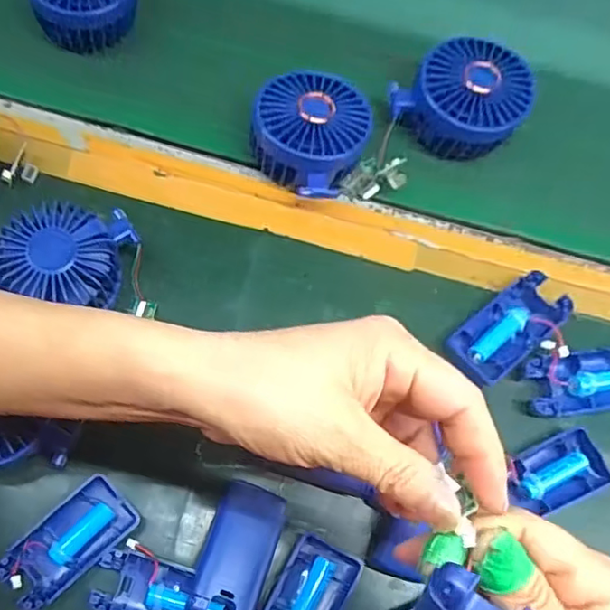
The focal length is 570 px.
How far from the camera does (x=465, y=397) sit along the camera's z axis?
9.18 inches

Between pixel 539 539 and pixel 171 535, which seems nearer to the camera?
pixel 539 539

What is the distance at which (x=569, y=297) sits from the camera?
470mm

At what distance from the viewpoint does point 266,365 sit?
0.731 ft

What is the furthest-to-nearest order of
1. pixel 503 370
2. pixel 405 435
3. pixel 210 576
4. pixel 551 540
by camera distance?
pixel 503 370
pixel 210 576
pixel 405 435
pixel 551 540

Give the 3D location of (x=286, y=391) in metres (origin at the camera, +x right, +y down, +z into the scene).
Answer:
(-0.008, 0.035, 0.219)

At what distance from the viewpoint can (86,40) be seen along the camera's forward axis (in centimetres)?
48.6

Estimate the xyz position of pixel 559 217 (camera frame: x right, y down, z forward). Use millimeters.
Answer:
(231, -69, 645)

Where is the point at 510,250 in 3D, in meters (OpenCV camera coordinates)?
(0.146, -0.031, 0.494)

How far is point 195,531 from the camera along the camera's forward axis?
0.351 metres

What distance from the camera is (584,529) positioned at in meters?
0.415

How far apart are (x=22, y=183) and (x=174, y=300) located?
14.6 cm

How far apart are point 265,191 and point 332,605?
305mm

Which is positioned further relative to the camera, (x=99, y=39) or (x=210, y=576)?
(x=99, y=39)

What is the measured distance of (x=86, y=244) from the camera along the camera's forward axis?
1.227 feet

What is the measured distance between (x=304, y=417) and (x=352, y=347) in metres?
0.033

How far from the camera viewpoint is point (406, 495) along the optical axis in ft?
0.748

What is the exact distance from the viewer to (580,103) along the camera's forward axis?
2.029 feet

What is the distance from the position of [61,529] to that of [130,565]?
5.2 cm

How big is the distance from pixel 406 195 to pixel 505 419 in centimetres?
26.0

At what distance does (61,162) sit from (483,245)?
327 millimetres

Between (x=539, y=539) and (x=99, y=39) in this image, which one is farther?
(x=99, y=39)

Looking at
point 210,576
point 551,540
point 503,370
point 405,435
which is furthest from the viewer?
point 503,370
